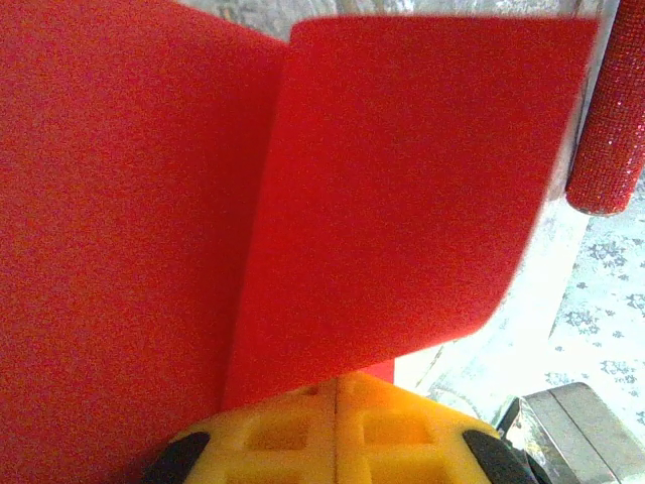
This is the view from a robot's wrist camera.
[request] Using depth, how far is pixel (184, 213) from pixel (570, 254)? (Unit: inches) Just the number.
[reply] 19.9
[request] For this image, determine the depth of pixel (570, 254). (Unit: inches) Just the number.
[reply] 18.1
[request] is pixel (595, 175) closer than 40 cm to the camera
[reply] Yep
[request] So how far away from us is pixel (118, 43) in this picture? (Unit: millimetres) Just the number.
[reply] 43
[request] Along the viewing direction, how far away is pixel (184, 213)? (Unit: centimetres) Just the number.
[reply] 5.5
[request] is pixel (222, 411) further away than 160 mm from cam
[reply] Nope
